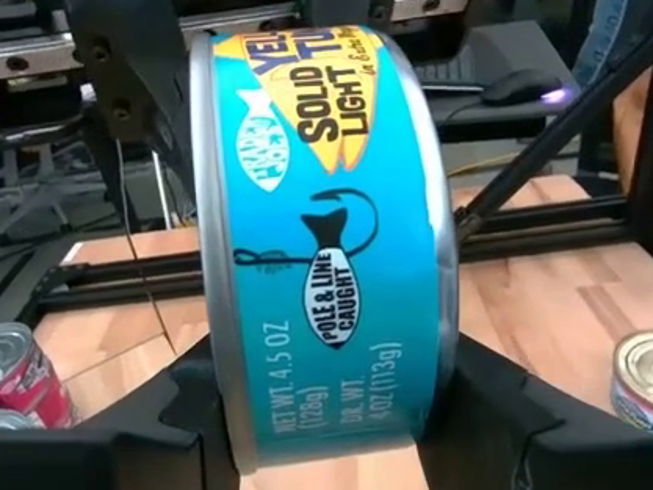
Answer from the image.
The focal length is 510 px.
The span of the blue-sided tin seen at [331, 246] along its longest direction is 0.070 m.
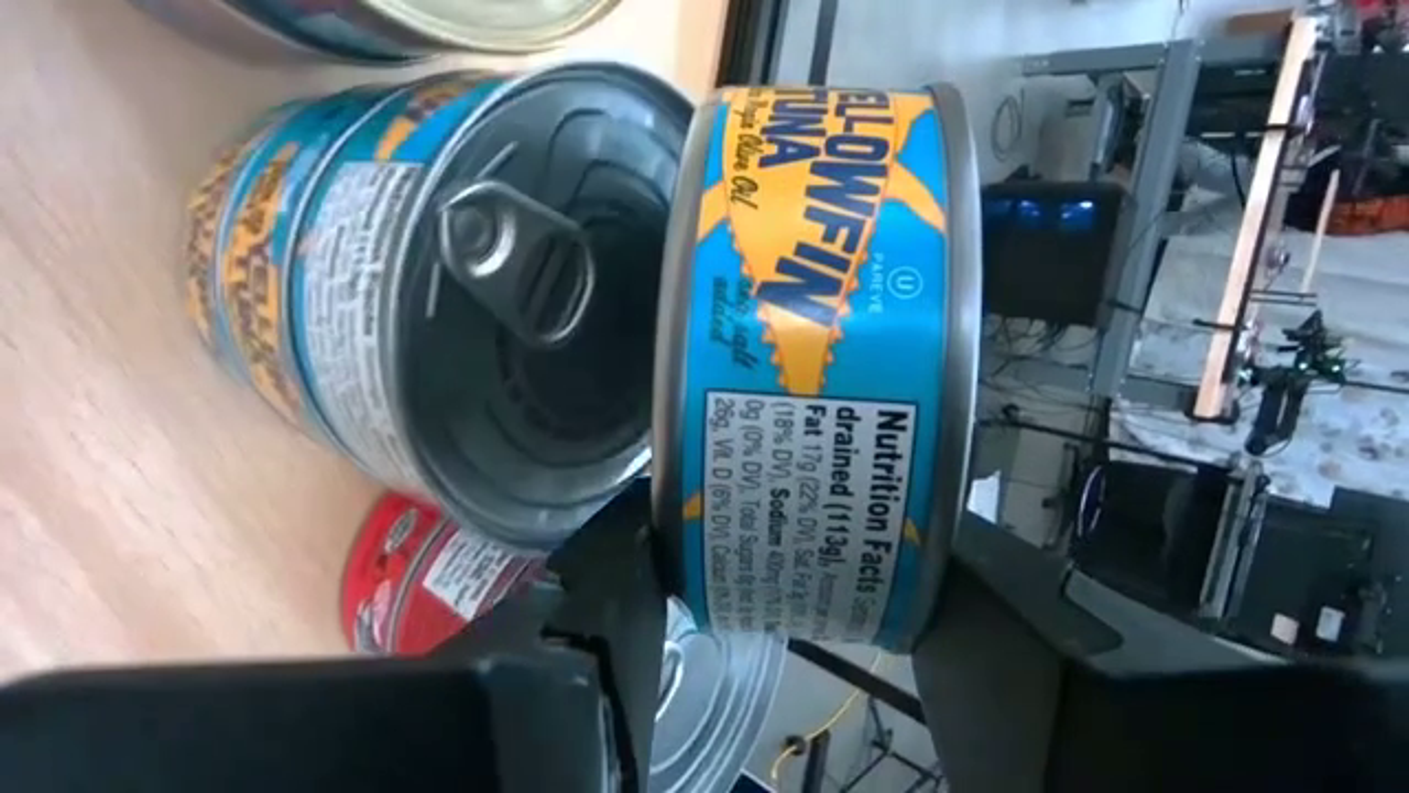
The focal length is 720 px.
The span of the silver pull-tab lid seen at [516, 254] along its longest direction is 0.028 m.
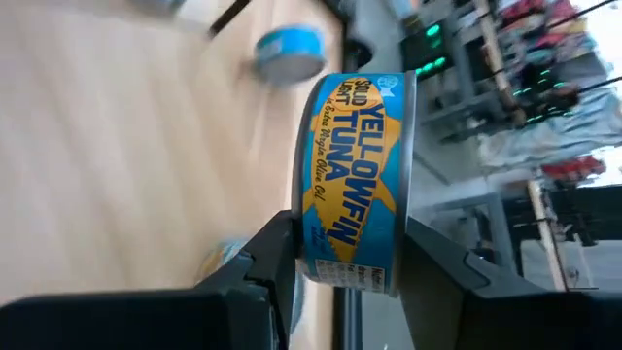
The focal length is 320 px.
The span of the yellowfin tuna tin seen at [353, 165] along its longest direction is 0.074 m.
